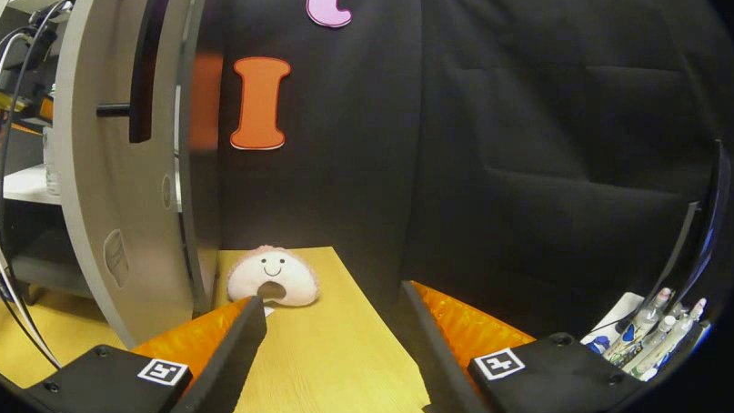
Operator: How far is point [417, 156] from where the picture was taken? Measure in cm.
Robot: Its depth is about 107.4 cm.
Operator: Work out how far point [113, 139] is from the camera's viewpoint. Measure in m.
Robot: Point [113, 139] sits about 0.142 m away.
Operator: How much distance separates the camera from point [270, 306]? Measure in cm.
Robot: Roughly 65.8 cm from the viewpoint.
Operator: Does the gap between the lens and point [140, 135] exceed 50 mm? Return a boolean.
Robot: true
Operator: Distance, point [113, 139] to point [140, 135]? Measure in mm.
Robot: Just about 49 mm.
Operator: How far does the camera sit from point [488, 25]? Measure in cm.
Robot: Depth: 73.7 cm.
